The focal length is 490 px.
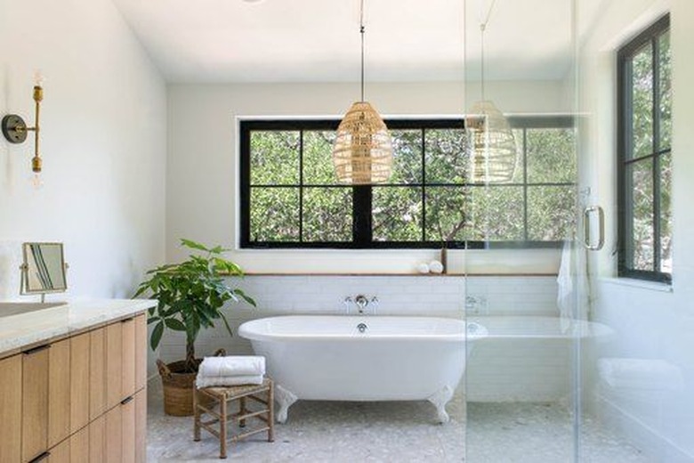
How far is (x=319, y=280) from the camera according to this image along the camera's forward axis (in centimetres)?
402

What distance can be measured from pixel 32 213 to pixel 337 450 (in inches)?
80.9

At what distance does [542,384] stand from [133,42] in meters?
3.56

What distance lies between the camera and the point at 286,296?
402 centimetres

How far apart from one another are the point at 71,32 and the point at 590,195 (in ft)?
9.96

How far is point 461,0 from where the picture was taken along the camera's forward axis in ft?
10.6

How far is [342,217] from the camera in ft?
14.0

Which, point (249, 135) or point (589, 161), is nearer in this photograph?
point (589, 161)

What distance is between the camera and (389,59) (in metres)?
3.82

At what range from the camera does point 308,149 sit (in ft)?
14.0

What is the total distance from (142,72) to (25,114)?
4.72ft

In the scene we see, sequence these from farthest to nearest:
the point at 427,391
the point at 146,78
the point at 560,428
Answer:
the point at 146,78 → the point at 427,391 → the point at 560,428

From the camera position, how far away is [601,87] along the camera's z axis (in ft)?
8.79

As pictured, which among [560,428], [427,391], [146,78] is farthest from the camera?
[146,78]

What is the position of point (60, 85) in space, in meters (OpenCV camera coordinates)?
(-1.58, -0.81, 2.73)

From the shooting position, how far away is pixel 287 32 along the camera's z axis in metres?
3.55

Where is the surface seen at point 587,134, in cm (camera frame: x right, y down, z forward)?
(132, -54, 271)

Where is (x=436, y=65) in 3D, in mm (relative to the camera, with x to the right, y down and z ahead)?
(703, -1304, 3881)

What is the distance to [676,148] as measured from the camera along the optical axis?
2.22 metres

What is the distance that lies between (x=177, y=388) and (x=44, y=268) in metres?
1.30

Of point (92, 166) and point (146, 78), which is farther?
point (146, 78)

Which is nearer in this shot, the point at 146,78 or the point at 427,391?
the point at 427,391

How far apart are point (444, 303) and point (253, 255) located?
5.33ft
